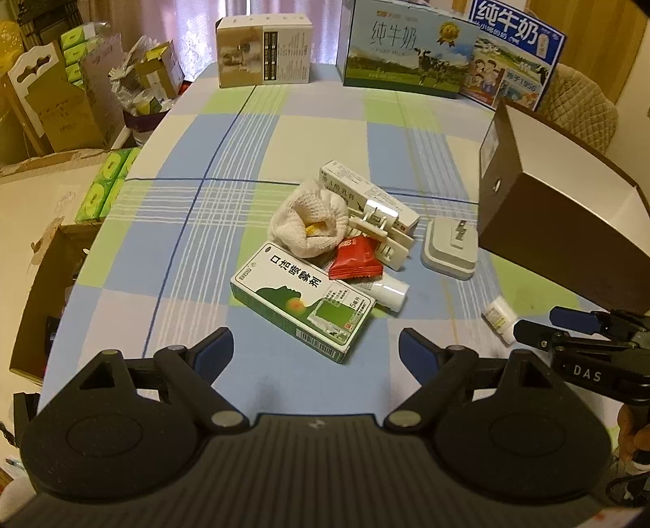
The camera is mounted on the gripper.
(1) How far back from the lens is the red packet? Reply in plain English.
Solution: Roughly 0.263 m.
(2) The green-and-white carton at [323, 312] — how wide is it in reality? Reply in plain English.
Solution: Around 0.061 m, I'd say.
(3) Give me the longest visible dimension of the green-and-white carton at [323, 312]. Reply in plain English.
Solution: 0.113 m, roughly.
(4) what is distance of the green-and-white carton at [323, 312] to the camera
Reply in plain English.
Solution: The camera is 0.242 m from the green-and-white carton at [323, 312].
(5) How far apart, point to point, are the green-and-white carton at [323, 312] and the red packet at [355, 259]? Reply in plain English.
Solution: roughly 0.056 m
